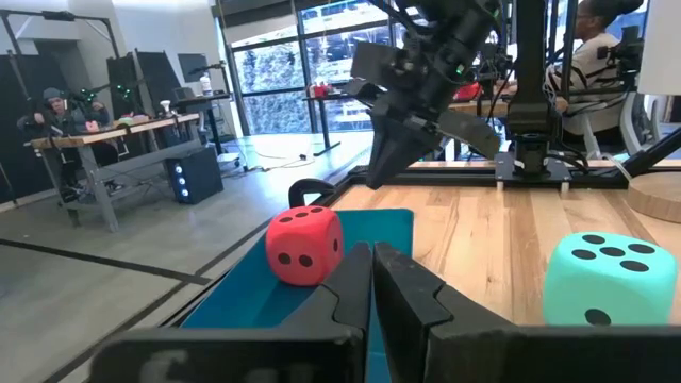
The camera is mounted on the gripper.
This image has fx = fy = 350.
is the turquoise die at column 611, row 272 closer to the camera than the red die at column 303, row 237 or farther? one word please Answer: closer
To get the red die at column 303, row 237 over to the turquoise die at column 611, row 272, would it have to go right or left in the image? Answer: right
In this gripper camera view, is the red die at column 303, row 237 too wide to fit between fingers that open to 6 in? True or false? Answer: false
